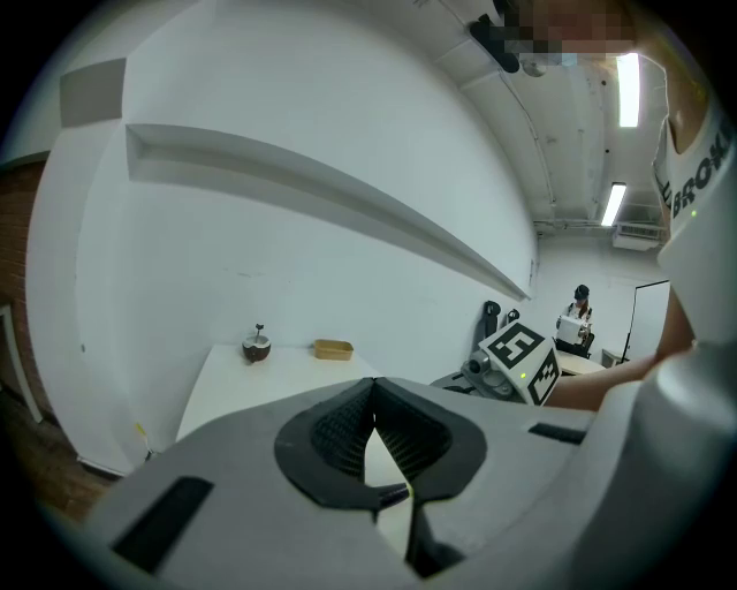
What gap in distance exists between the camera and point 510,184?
1.67 m

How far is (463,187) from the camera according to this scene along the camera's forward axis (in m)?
1.02

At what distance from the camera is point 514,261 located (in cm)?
186.3

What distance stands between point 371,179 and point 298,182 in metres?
0.30

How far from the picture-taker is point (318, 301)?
0.75m

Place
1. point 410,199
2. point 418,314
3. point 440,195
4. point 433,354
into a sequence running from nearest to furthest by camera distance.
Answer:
point 410,199
point 440,195
point 418,314
point 433,354

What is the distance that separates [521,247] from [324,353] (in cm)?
291.0

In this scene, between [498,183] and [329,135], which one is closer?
[329,135]

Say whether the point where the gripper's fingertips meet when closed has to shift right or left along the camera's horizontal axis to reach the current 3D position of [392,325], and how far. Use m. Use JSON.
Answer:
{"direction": "right", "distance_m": 0.118}

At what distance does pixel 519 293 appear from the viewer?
2.56 m

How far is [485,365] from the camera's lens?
0.593ft

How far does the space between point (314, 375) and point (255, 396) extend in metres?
0.22

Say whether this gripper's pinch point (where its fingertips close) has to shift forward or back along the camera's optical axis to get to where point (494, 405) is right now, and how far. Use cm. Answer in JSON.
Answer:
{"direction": "back", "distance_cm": 5.3}

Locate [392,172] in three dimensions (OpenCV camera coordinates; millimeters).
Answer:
(95, -540, 688)

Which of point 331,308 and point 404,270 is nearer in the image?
point 331,308

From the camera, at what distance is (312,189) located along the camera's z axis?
25.97 inches

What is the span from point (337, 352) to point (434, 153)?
3.890ft

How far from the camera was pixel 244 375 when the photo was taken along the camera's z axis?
43.5 cm

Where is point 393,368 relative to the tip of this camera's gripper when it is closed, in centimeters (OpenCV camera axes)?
(13.8, 44.2, 96.9)

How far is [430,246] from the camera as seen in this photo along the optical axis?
1.10 m

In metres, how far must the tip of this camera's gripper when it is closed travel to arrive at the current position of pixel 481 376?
0.16

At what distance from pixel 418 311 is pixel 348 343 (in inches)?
21.92

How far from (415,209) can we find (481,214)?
0.83 meters

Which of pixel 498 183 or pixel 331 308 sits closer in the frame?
pixel 331 308

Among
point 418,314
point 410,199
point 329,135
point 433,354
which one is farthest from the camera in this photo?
point 433,354

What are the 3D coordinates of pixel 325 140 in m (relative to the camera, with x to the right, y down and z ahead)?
(-0.168, -0.562, 0.509)

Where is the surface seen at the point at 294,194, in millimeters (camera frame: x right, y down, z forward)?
(-313, -402, 624)
